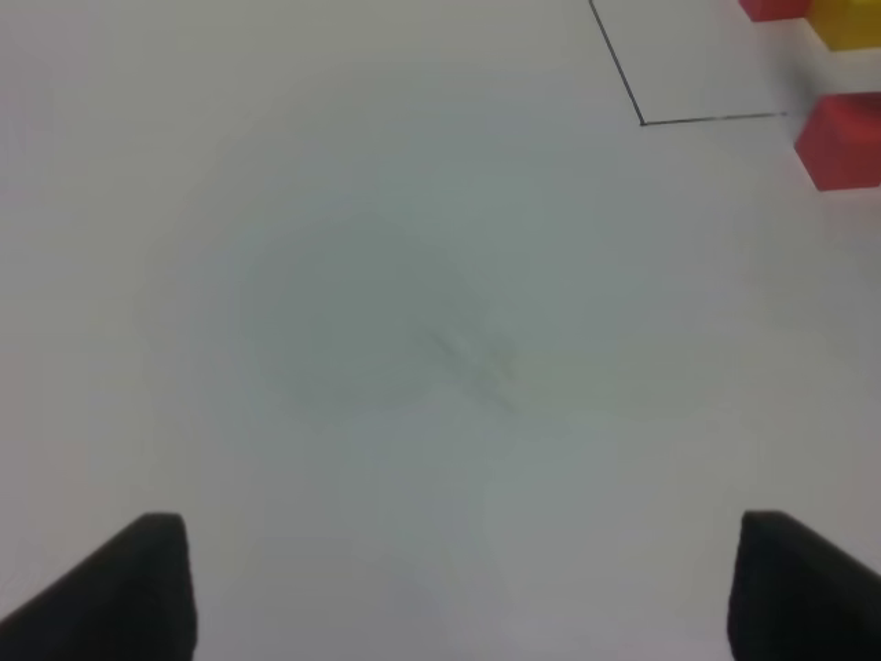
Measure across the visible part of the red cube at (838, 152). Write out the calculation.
Physical span: about 5.6 cm
Endpoints: (838, 95), (838, 189)
Span in pixels = 189 - 95 = 94 px
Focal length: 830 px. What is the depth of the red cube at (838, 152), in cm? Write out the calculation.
Distance = focal length * physical span / span in pixels = 830 * 5.6 / 94 = 49.4 cm
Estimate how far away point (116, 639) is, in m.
0.101
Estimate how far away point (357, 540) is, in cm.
35.9
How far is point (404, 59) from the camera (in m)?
0.552
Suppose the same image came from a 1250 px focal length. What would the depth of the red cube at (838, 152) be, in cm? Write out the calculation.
Distance = focal length * physical span / span in pixels = 1250 * 5.6 / 94 = 74.5 cm
